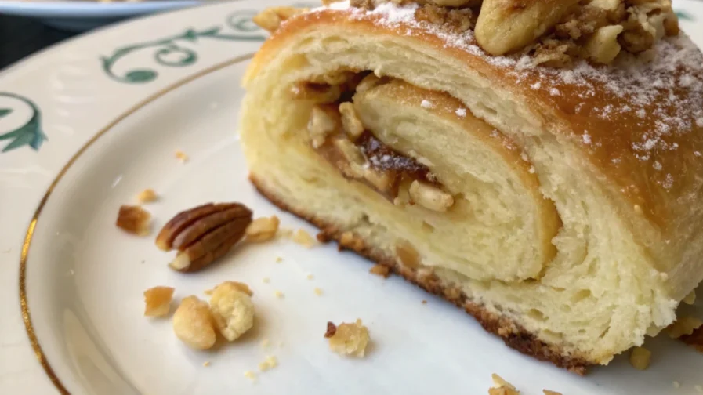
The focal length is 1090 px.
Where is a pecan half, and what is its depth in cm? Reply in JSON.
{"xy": [203, 233], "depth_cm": 23.8}
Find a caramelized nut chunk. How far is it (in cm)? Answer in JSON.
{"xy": [523, 10], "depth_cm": 21.1}
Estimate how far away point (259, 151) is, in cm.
26.5
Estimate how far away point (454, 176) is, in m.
0.231
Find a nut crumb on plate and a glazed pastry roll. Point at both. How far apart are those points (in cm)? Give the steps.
Nut crumb on plate: pixel (232, 309), depth ≈ 22.2 cm
Glazed pastry roll: pixel (505, 136), depth ≈ 21.9 cm
Difference across the image ≈ 6.5 cm
Depth difference = 22.2 − 21.9 = 0.3 cm
Total distance = √(difference across the image² + depth difference²) = √(6.5² + 0.3²) = 6.5 cm
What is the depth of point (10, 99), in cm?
27.0
